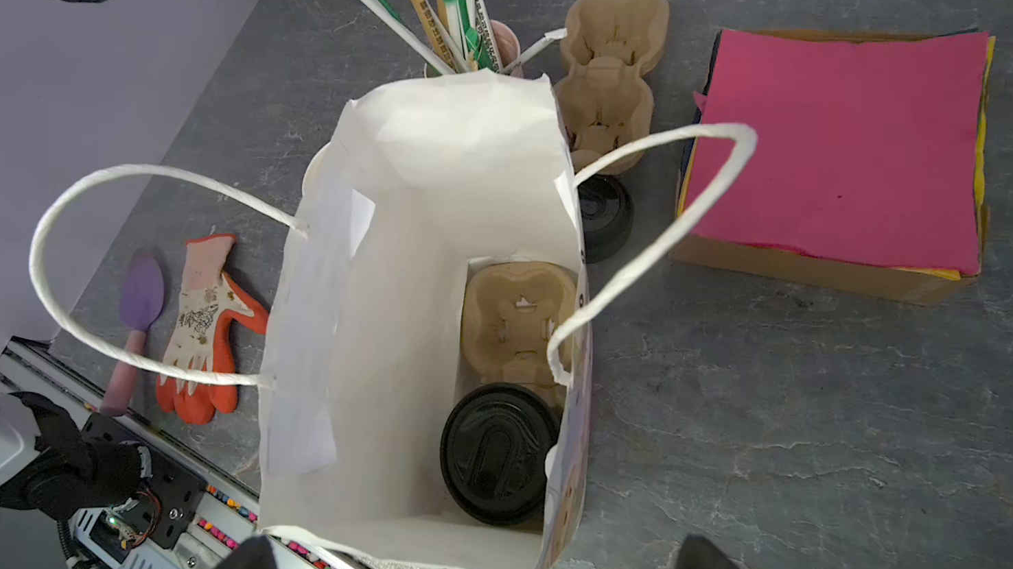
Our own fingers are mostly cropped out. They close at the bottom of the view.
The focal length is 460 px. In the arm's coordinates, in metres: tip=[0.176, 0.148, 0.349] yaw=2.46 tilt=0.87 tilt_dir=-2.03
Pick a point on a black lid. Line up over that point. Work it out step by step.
Black lid: at (499, 430)
Spot straight below the gripper: (571, 519)
Offset right in the image ≈ -0.037 m
Offset up in the image ≈ 0.055 m
Image right, in the arm's axes = (cos(yaw), sin(yaw)) = (cos(2.46), sin(2.46)) = (-0.777, 0.630)
Image up, in the arm's axes = (-sin(yaw), cos(yaw)) = (-0.630, -0.777)
Move = offset right × image right + offset up × image up = -0.037 × (-0.777, 0.630) + 0.055 × (-0.630, -0.777) = (-0.006, -0.066) m
New position = tip + move = (0.176, 0.148) + (-0.006, -0.066) = (0.170, 0.082) m
Length of the move = √((-0.006)² + (-0.066)²) = 0.066 m
Lined up already (within 0.02 m)? 0.066 ≥ 0.02, so no
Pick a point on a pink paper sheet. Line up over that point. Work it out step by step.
Pink paper sheet: at (852, 188)
Spot straight below the gripper: (571, 519)
Offset right in the image ≈ 0.247 m
Offset up in the image ≈ 0.237 m
Image right, in the arm's axes = (cos(yaw), sin(yaw)) = (cos(2.46), sin(2.46)) = (-0.777, 0.630)
Image up, in the arm's axes = (-sin(yaw), cos(yaw)) = (-0.630, -0.777)
Move = offset right × image right + offset up × image up = 0.247 × (-0.777, 0.630) + 0.237 × (-0.630, -0.777) = (-0.341, -0.029) m
New position = tip + move = (0.176, 0.148) + (-0.341, -0.029) = (-0.165, 0.119) m
Length of the move = √((-0.341)² + (-0.029)²) = 0.342 m
Lined up already (within 0.02 m)? 0.342 ≥ 0.02, so no
